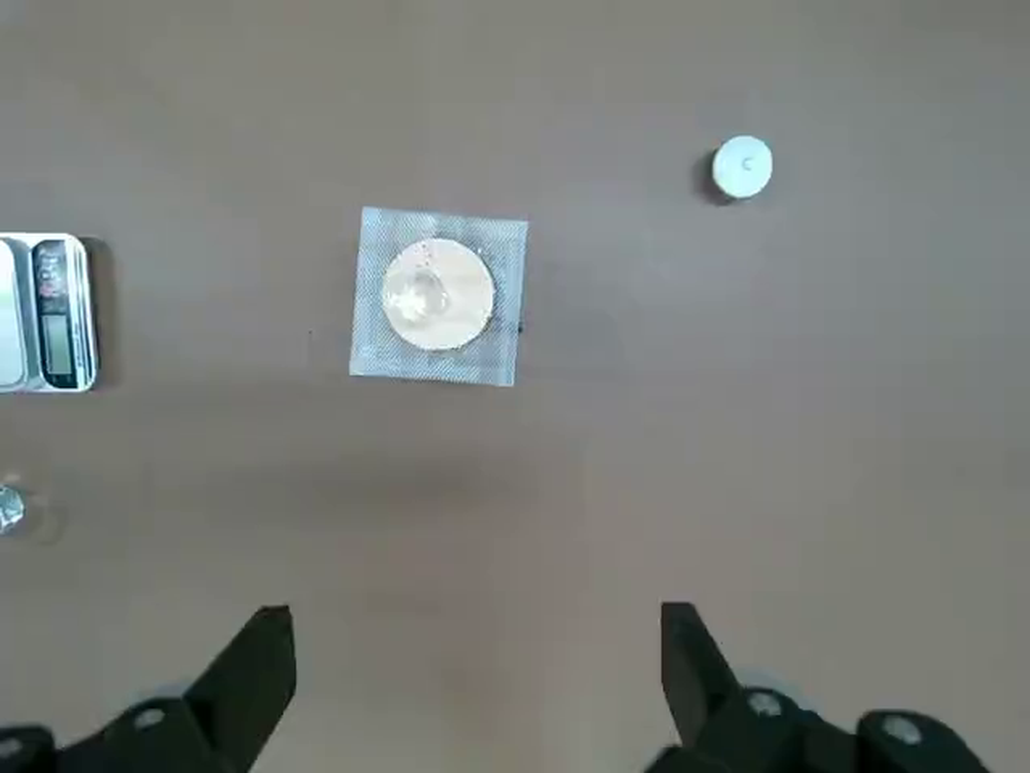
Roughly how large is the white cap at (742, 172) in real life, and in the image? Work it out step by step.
Actual size ≈ 5.3 cm
Edge pixels: (742, 136), (742, 198)
Size in the image = 198 − 136 = 62 px
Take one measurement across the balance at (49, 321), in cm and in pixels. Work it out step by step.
Actual size ≈ 14.8 cm
Edge pixels: (49, 234), (49, 392)
Size in the image = 392 − 234 = 158 px
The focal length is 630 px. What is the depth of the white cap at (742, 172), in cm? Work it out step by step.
Depth = focal length × actual size / size in the image = 630 × 5.3 / 62 = 53.9 cm
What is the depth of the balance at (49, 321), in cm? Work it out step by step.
Depth = focal length × actual size / size in the image = 630 × 14.8 / 158 = 59.0 cm
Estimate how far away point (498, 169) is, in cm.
57.9
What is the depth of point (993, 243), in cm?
57.8
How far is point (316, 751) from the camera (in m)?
0.66
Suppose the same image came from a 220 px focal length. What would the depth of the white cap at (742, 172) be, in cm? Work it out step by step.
Depth = focal length × actual size / size in the image = 220 × 5.3 / 62 = 18.8 cm
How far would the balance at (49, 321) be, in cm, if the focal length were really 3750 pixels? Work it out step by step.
Depth = focal length × actual size / size in the image = 3750 × 14.8 / 158 = 351.3 cm
